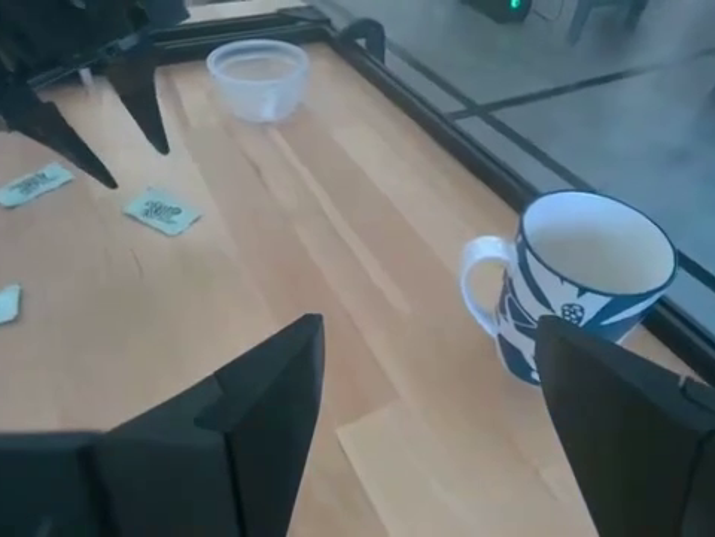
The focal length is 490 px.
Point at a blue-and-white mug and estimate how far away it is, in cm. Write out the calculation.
Position in the image: (587, 260)
Opposite edges: (484, 329), (651, 222)
Size in the image = sqrt((651 - 484)^2 + (329 - 222)^2) = 198 px
Actual size: about 11.8 cm
Distance = focal length * actual size / size in the image = 490 * 11.8 / 198 = 29.2 cm
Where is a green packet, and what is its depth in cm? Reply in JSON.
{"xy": [24, 188], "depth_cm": 42.2}
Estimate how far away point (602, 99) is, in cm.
281.1
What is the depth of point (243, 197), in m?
0.440
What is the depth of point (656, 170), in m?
2.297
